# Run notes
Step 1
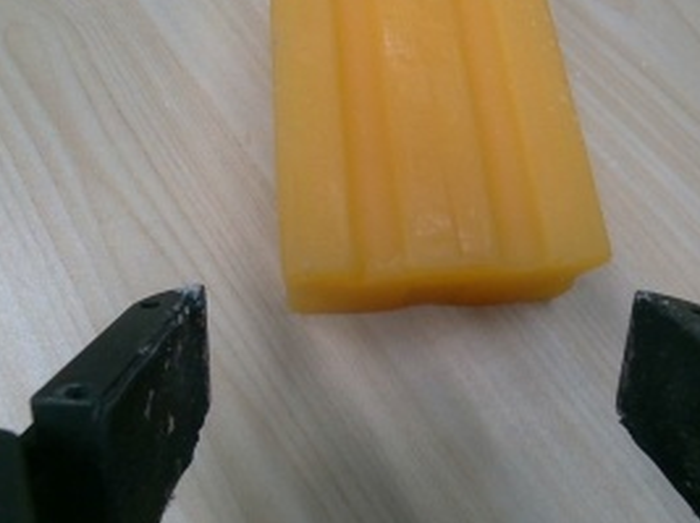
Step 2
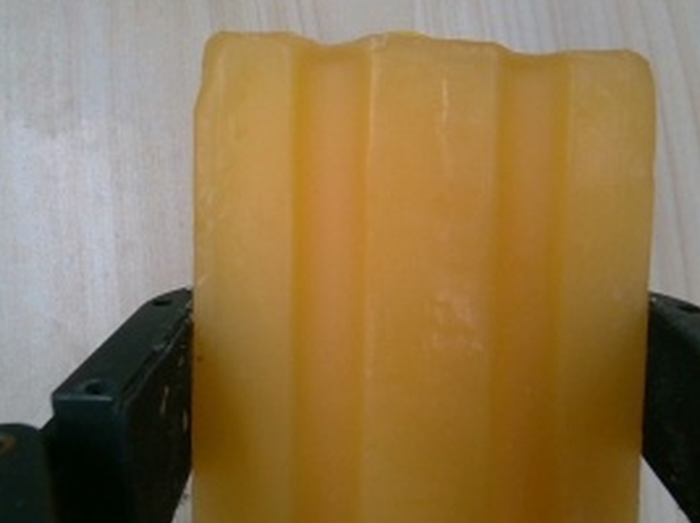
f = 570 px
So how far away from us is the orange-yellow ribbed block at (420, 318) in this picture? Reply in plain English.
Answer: Approximately 7.9 centimetres.
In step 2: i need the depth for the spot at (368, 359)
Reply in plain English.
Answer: That's 7.9 centimetres.
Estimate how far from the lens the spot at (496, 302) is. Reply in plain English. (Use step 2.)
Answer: Looks like 8.0 centimetres.
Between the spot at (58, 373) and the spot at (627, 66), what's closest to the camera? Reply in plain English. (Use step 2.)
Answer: The spot at (627, 66) is closer.
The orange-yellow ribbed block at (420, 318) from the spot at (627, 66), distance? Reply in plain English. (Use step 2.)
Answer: I'd say 4.8 centimetres.
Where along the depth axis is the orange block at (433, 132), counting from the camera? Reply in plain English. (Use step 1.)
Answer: 13.0 centimetres from the camera.
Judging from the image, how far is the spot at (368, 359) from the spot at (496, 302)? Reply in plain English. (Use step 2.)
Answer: approx 2.0 centimetres
